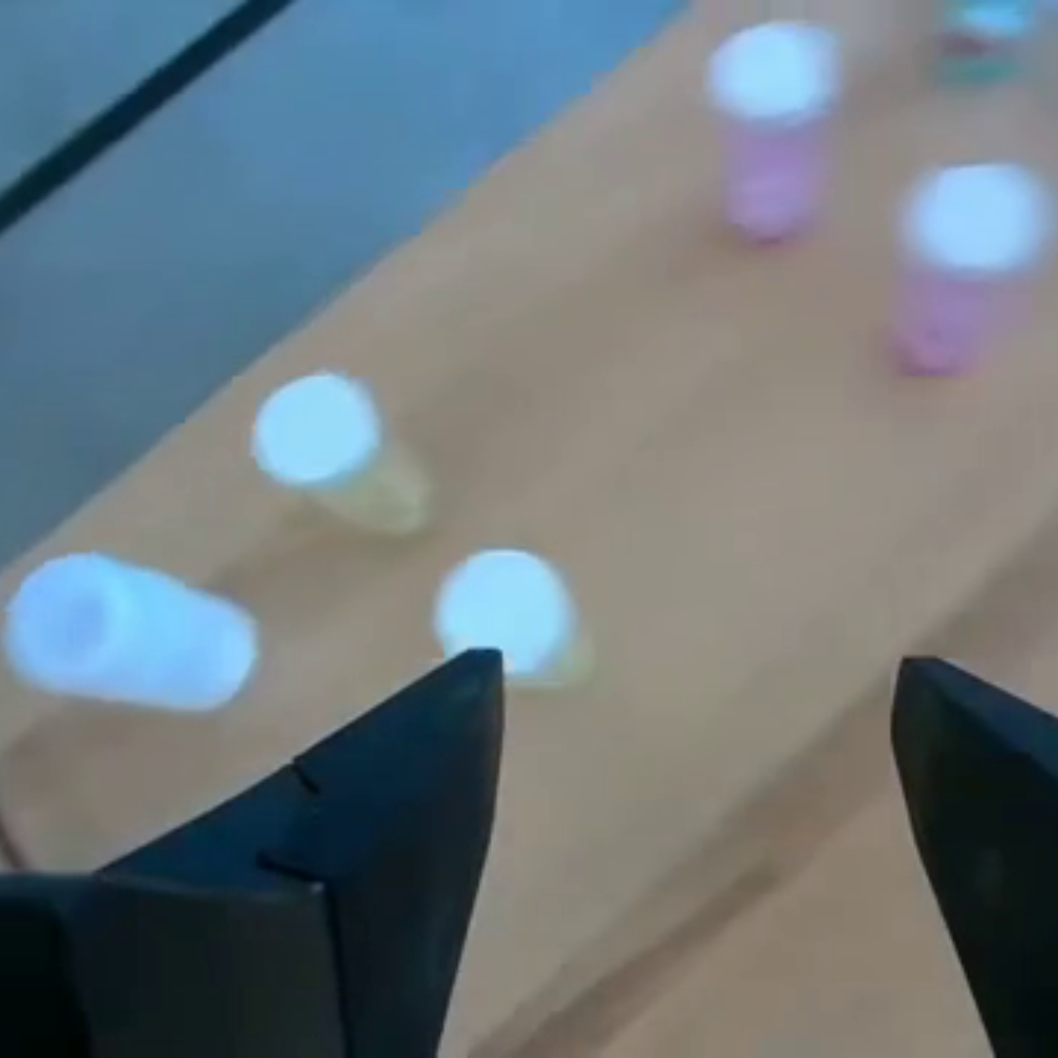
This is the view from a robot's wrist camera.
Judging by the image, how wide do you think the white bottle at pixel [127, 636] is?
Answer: Approx. 1.3 inches
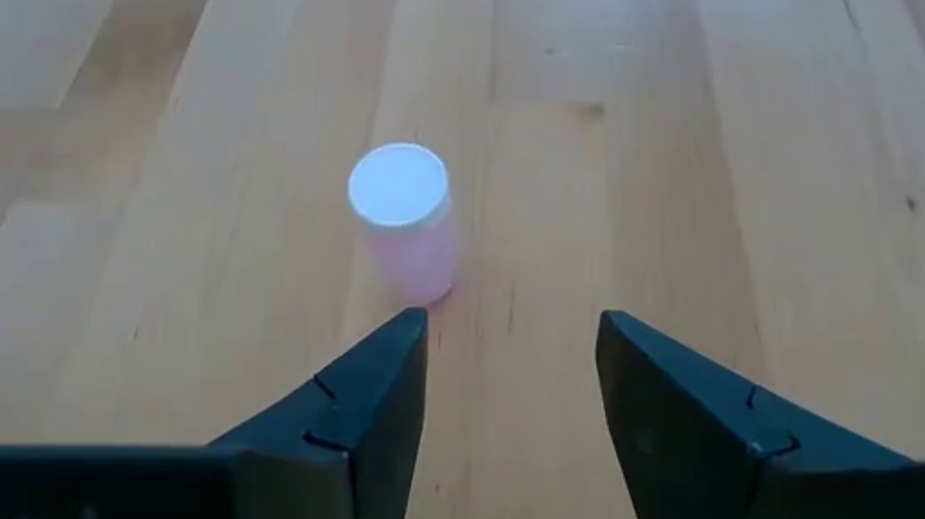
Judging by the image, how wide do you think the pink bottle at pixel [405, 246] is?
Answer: Approx. 1.0 inches
